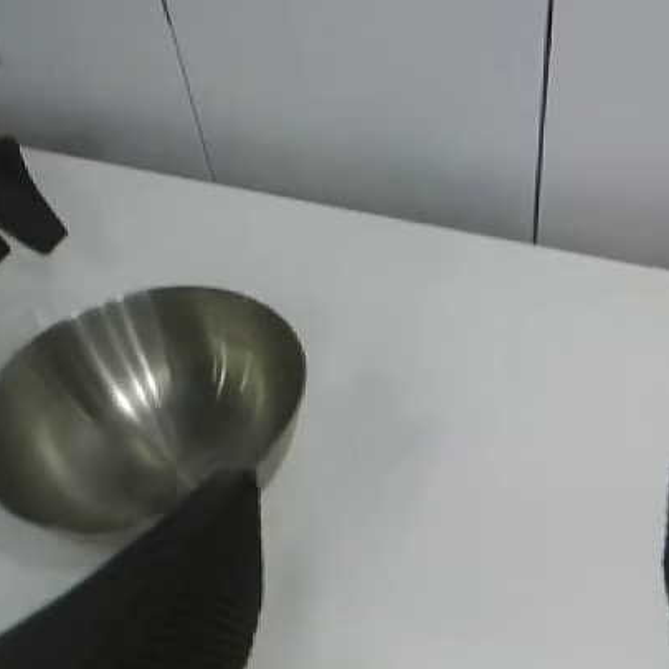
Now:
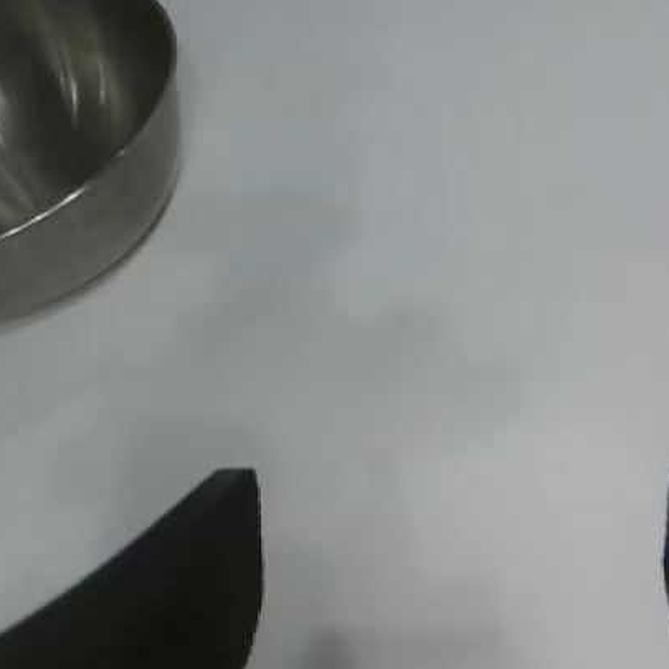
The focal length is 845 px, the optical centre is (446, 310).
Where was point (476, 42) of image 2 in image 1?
[517, 359]
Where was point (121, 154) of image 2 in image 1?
[265, 454]
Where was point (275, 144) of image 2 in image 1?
[359, 429]
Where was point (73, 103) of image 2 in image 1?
[220, 381]
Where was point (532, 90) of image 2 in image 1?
[556, 406]
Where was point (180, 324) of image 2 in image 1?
[277, 573]
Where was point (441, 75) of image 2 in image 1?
[489, 384]
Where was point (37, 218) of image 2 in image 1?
hidden
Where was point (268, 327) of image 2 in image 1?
[341, 584]
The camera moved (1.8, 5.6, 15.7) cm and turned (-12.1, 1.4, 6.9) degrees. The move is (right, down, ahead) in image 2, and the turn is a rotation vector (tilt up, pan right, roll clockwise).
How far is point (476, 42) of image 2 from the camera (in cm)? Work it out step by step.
Same point in image 1: (517, 359)
Lens distortion: small
Corrected for the turn = (517, 359) rotated by (12.1, -1.4, -6.9) degrees = (491, 172)
Parallax in y = 172 - 42 = 130 px
Pixels from centre = 172 - 310 = -138 px
Depth = (focal length * move down - pixels from centre * move ahead) / parallax = (845 * 5.6 - (-138) * 15.7) / 130 = (4732 - (-2166.6)) / 130 = 6898.6 / 130 = 53.1 cm
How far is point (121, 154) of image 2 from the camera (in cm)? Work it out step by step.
Same point in image 1: (265, 454)
Lens distortion: small
Corrected for the turn = (265, 454) rotated by (12.1, -1.4, -6.9) degrees = (254, 297)
Parallax in y = 297 - 154 = 143 px
Pixels from centre = 297 - 310 = -13 px
Depth = (focal length * move down - pixels from centre * move ahead) / parallax = (845 * 5.6 - (-13) * 15.7) / 143 = (4732 - (-204.1)) / 143 = 4936.1 / 143 = 34.5 cm
